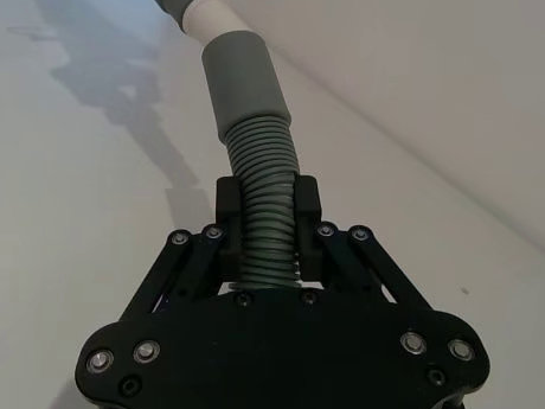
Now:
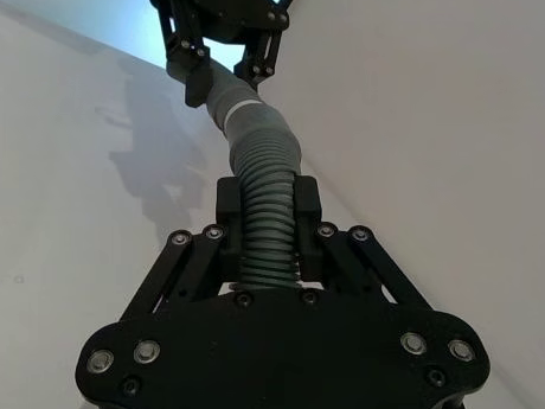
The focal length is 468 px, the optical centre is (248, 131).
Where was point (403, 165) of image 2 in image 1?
[369, 32]
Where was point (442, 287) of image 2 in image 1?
[427, 145]
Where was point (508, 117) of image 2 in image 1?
out of view
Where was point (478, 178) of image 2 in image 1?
[448, 29]
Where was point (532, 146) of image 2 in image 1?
out of view
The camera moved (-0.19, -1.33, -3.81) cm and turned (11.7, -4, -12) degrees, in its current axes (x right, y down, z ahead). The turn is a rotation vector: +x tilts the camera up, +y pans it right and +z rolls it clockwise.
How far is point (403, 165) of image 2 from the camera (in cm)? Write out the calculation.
In image 1: (369, 32)
Lens distortion: small
Corrected for the turn = (369, 32) rotated by (-11.7, 4, 12) degrees = (410, 158)
Disparity in x = 410 - 403 = 7 px, too small to triangulate
Estimated depth: about 69.7 cm
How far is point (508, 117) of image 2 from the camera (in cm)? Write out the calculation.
In image 1: out of view, so can't triangulate
Estimated depth: about 58.8 cm
